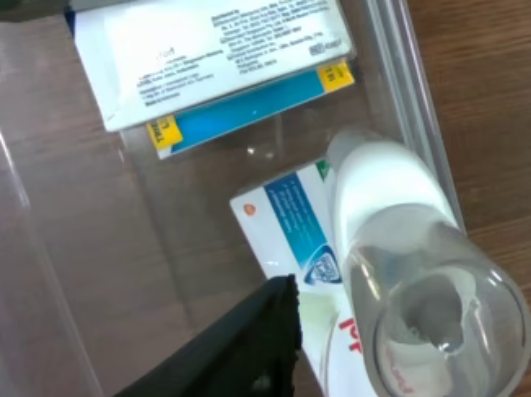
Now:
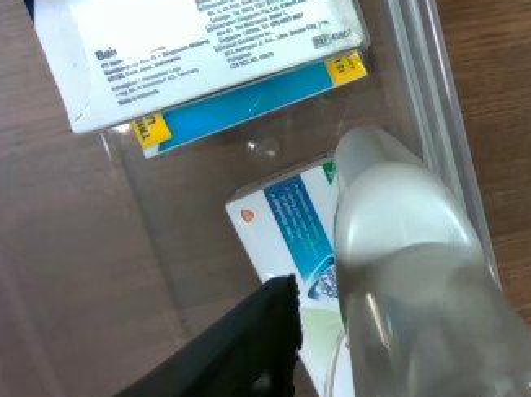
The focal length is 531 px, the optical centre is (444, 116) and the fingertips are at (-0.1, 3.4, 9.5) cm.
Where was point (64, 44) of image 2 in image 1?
[99, 56]
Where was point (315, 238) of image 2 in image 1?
[310, 229]
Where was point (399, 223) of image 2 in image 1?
[385, 188]
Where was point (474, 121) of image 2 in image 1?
[449, 124]
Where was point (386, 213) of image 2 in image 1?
[375, 181]
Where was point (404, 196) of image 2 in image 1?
[388, 167]
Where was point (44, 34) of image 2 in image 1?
[83, 49]
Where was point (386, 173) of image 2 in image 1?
[373, 149]
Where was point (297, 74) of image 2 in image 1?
[294, 80]
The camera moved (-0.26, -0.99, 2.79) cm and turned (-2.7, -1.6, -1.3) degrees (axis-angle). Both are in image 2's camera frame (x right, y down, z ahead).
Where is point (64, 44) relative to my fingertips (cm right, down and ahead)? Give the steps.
In image 1: (99, 56)
Lens distortion: small
Corrected for the turn = (99, 56) rotated by (2.7, 1.6, 1.3) degrees = (119, 24)
Disparity in x = 119 - 64 = 55 px
Pixels from centre = 119 - 444 = -325 px
Depth = (focal length * move right - pixels from centre * move ahead) / disparity = (531 * (-0.26) - (-325) * 2.79) / 55 = (-138.06 - (-906.75)) / 55 = 768.69 / 55 = 14.0 cm
Right of the camera ≈ -10.2 cm
Down from the camera ≈ -1.9 cm
From the fingertips = (right, down, depth) - fingertips = (-10.2, -1.9, 14.0) - (-0.1, 3.4, 9.5) = (-10.1, -5.3, 4.5) cm
Between the fingers? no
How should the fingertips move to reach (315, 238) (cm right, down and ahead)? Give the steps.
In image 1: (310, 229)
Lens distortion: small
Corrected for the turn = (310, 229) rotated by (2.7, 1.6, 1.3) degrees = (325, 200)
Disparity in y = 200 - 238 = -38 px
Pixels from centre = 200 - 116 = 84 px
Depth = (focal length * move down - pixels from centre * move ahead) / disparity = (531 * (-0.99) - 84 * 2.79) / (-38) = (-525.69 - 234.36) / (-38) = -760.05 / (-38) = 20.0 cm
Right of the camera = (x - centre x) * depth / focal length = (315 - 444) * 20.0 / 531 = -4.9 cm
Down from the camera = (y - centre y) * depth / focal length = (238 - 116) * 20.0 / 531 = 4.6 cm
From the fingertips = (right, down, depth) - fingertips = (-4.9, 4.6, 20.0) - (-0.1, 3.4, 9.5) = (-4.8, 1.2, 10.5) cm
Between the fingers? no
